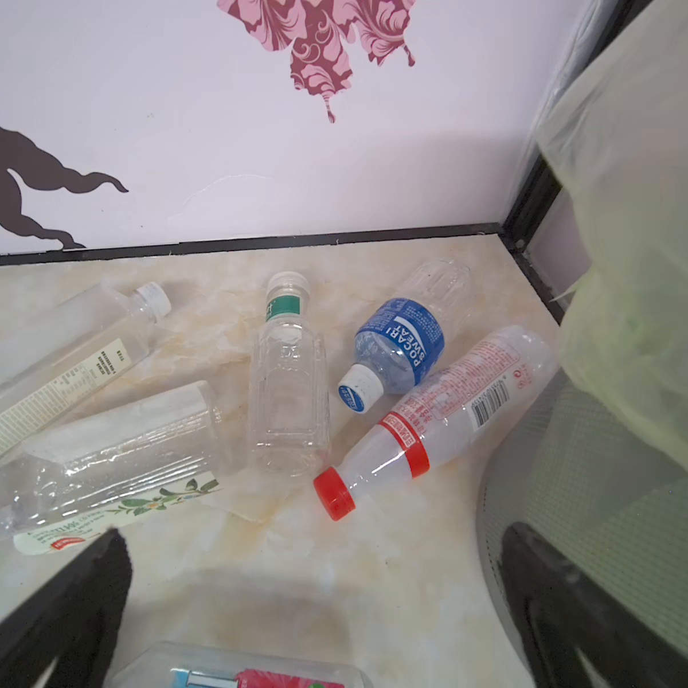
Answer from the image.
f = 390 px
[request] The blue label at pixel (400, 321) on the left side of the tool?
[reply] Nope.
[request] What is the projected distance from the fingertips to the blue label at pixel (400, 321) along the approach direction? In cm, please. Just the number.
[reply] 21.0
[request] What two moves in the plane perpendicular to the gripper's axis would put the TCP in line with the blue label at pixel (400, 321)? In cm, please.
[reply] right 7.1, down 4.5
